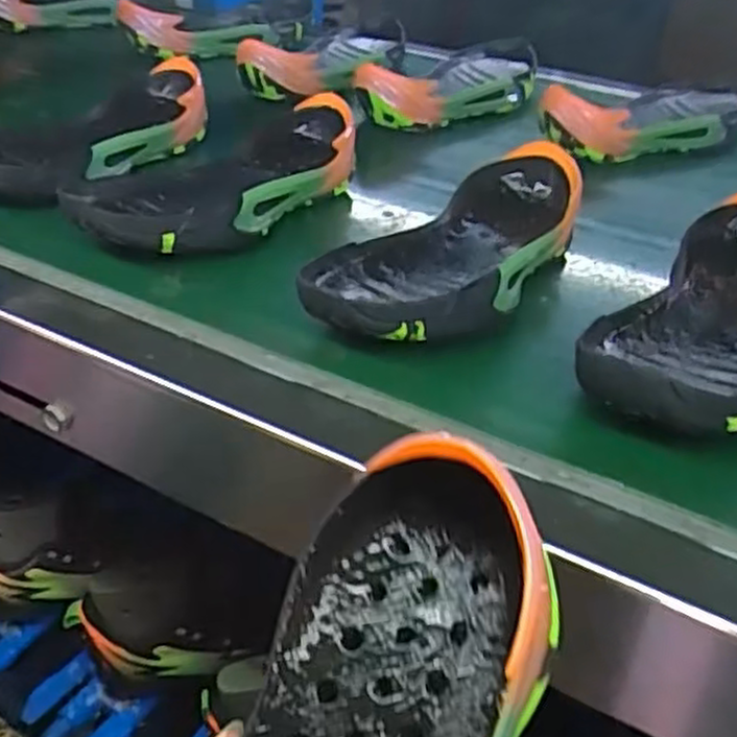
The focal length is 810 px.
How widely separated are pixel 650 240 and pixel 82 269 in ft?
1.258

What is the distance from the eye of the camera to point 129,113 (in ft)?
2.196

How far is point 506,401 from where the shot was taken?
0.398 metres

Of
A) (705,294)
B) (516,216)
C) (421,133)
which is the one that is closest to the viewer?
(705,294)

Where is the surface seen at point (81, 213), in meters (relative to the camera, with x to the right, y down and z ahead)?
(-0.166, -0.090, 0.470)

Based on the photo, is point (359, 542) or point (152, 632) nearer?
point (359, 542)

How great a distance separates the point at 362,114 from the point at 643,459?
468 millimetres

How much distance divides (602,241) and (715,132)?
0.730 feet

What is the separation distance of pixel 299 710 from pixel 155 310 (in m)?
0.269

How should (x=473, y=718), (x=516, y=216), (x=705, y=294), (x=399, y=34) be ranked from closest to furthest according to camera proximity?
(x=473, y=718)
(x=705, y=294)
(x=516, y=216)
(x=399, y=34)

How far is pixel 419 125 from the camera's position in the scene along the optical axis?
2.358ft

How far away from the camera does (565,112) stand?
0.672 metres

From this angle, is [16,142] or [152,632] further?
[152,632]

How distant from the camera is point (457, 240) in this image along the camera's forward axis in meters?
0.510

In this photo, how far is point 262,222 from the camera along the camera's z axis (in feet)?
1.767

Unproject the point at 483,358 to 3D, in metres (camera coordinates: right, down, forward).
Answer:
(0.060, -0.005, 0.421)

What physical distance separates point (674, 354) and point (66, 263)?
36.0 cm

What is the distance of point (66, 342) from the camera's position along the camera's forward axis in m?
0.425

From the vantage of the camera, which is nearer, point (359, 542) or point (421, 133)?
point (359, 542)

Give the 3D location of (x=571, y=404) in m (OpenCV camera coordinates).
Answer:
(0.103, 0.018, 0.411)

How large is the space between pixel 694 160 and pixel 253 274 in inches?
16.79

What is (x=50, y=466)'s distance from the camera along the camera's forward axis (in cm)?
81.5

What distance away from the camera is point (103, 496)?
743 millimetres
